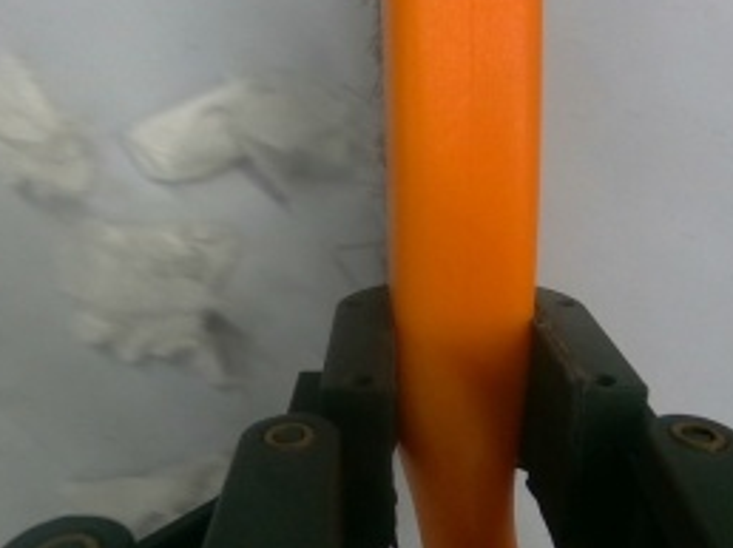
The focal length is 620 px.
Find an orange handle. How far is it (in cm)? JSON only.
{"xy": [461, 7], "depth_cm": 8.2}
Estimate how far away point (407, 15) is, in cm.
8.3
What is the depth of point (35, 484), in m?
0.152
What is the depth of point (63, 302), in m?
0.152
